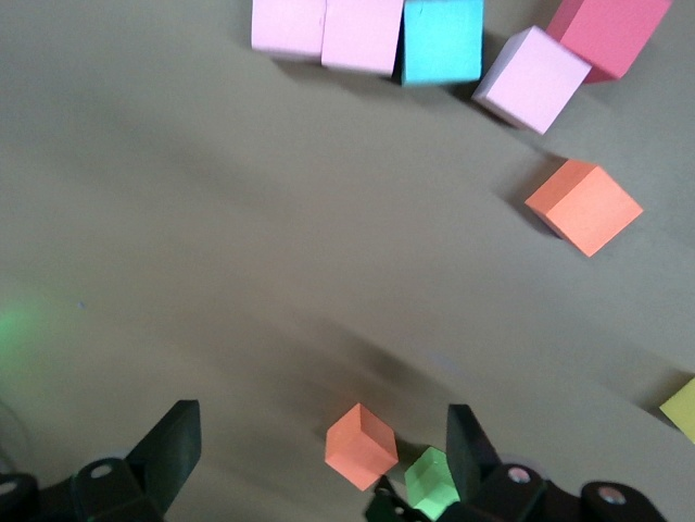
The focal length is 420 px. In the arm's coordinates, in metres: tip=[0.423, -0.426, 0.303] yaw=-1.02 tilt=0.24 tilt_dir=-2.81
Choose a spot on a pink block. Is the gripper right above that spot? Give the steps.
Pink block: pixel (286, 27)
Spot straight below the gripper: (356, 231)
Error right in the image ≈ -0.052 m
Error up in the image ≈ 0.187 m
Image right, in the arm's axes = (cos(yaw), sin(yaw)) = (cos(-1.02), sin(-1.02)) = (0.523, -0.852)
Image up, in the arm's axes = (-sin(yaw), cos(yaw)) = (0.852, 0.523)
Move = error right × image right + error up × image up = -0.052 × (0.523, -0.852) + 0.187 × (0.852, 0.523) = (0.132, 0.142) m
Target = tip + move = (0.423, -0.426) + (0.132, 0.142) = (0.555, -0.284) m
Distance to move = √(0.132² + 0.142²) = 0.194 m
Lined up (within 0.02 m)? 0.194 ≥ 0.02, so no
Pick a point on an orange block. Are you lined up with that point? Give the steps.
Orange block: pixel (582, 203)
Spot straight below the gripper: (356, 231)
Error right in the image ≈ 0.206 m
Error up in the image ≈ 0.040 m
Image right, in the arm's axes = (cos(yaw), sin(yaw)) = (cos(-1.02), sin(-1.02)) = (0.523, -0.852)
Image up, in the arm's axes = (-sin(yaw), cos(yaw)) = (0.852, 0.523)
Move = error right × image right + error up × image up = 0.206 × (0.523, -0.852) + 0.040 × (0.852, 0.523) = (0.142, -0.155) m
Target = tip + move = (0.423, -0.426) + (0.142, -0.155) = (0.565, -0.581) m
Distance to move = √(0.142² + (-0.155)²) = 0.210 m
Lined up (within 0.02 m)? 0.210 ≥ 0.02, so no
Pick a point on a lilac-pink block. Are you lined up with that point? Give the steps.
Lilac-pink block: pixel (363, 27)
Spot straight below the gripper: (356, 231)
Error right in the image ≈ 0.011 m
Error up in the image ≈ 0.184 m
Image right, in the arm's axes = (cos(yaw), sin(yaw)) = (cos(-1.02), sin(-1.02)) = (0.523, -0.852)
Image up, in the arm's axes = (-sin(yaw), cos(yaw)) = (0.852, 0.523)
Move = error right × image right + error up × image up = 0.011 × (0.523, -0.852) + 0.184 × (0.852, 0.523) = (0.163, 0.087) m
Target = tip + move = (0.423, -0.426) + (0.163, 0.087) = (0.586, -0.339) m
Distance to move = √(0.163² + 0.087²) = 0.185 m
Lined up (within 0.02 m)? 0.185 ≥ 0.02, so no
